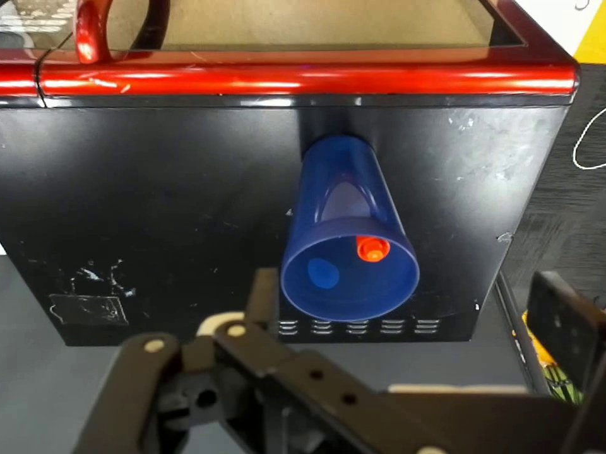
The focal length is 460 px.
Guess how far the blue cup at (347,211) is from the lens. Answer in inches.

11 in

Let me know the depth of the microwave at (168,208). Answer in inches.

16 in

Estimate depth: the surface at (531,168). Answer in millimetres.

367 mm

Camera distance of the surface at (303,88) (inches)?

13 in

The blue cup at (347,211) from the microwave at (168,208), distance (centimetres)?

19 cm

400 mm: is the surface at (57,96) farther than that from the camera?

No

